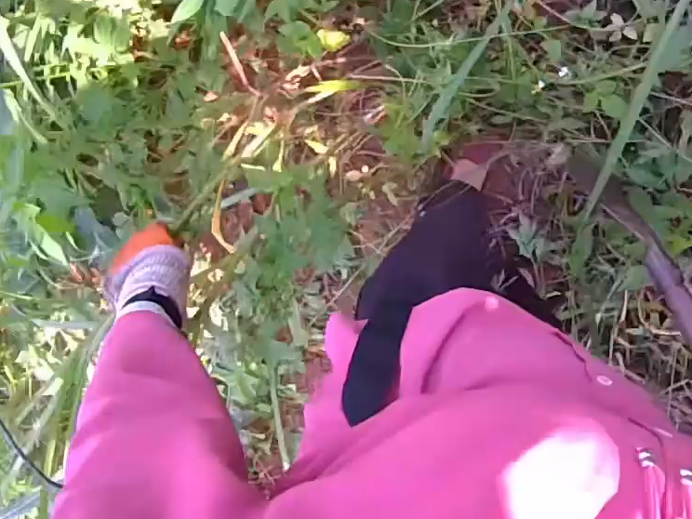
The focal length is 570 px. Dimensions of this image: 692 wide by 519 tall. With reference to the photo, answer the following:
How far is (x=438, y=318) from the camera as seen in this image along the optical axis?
445 millimetres

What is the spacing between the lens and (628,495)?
0.659 feet

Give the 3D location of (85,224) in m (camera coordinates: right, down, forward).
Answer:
(-0.497, -0.047, 0.995)

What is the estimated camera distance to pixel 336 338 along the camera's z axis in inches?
17.24

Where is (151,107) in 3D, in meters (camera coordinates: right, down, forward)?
(-0.293, -0.202, 0.776)

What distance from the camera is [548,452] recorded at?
0.709 feet

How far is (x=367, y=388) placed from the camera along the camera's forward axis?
38.9cm

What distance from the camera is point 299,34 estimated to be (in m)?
0.738

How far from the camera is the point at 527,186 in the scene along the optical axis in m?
1.090

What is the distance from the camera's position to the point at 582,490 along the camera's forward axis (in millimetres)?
204

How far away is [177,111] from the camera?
88.2 centimetres
